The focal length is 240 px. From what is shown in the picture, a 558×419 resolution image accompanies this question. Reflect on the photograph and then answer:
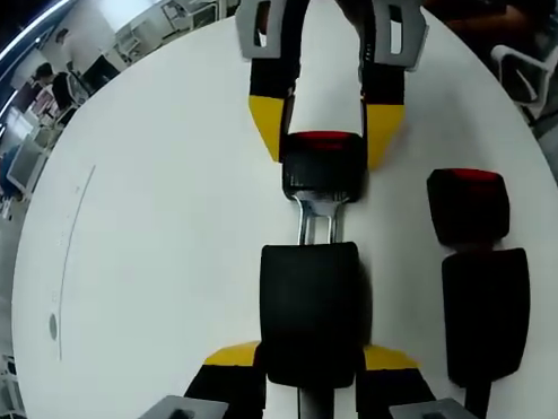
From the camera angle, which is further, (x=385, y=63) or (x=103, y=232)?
(x=103, y=232)

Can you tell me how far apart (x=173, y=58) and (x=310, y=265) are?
47.1cm

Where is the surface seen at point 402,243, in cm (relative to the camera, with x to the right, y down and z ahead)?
(7.4, 2.0, 12.9)

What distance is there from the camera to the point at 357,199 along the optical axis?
5.72 inches

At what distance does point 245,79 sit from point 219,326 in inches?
9.60

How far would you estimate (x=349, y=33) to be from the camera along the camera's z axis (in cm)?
25.0

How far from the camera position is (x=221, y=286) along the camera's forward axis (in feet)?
0.485

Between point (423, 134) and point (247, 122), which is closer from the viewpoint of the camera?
point (423, 134)

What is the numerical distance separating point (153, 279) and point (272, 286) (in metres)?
0.112

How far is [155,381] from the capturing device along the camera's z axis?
130mm

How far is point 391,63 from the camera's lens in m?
0.097

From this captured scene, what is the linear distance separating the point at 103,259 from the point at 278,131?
0.684 feet

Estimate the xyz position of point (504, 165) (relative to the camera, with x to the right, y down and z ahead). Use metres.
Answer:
(0.178, -0.041, 0.126)

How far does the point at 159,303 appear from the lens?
0.155 metres

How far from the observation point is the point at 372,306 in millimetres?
119

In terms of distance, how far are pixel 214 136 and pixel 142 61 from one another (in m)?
0.511

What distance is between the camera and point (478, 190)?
0.100 meters

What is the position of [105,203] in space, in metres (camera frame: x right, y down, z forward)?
(-0.201, -0.011, 0.224)

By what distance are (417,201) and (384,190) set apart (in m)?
0.023

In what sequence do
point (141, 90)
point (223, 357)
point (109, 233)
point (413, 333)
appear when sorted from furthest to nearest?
point (141, 90) > point (109, 233) > point (413, 333) > point (223, 357)

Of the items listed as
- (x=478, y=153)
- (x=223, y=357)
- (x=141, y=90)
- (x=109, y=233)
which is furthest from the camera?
(x=141, y=90)

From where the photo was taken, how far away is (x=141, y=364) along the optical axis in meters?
0.138

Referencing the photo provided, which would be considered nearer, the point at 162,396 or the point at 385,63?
the point at 385,63
